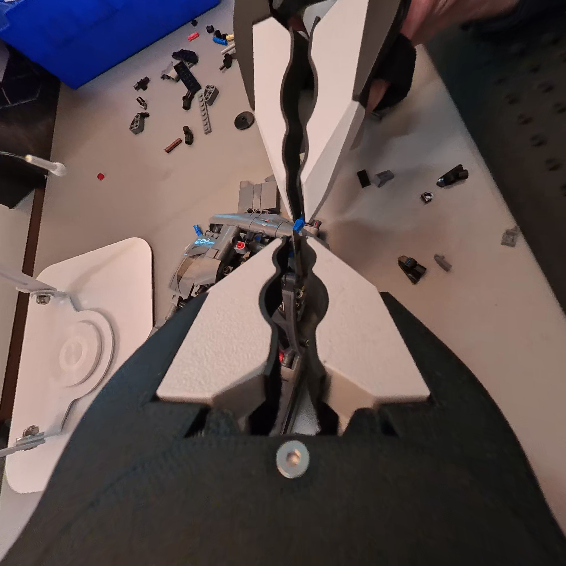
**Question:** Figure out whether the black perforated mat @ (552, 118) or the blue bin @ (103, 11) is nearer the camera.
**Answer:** black perforated mat

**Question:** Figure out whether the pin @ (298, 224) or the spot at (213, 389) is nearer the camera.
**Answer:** spot at (213, 389)

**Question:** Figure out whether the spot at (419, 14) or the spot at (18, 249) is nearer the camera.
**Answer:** spot at (419, 14)

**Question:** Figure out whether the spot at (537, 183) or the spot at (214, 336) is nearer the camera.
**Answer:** spot at (214, 336)

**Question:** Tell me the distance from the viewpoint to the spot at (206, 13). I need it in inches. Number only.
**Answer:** 14.9

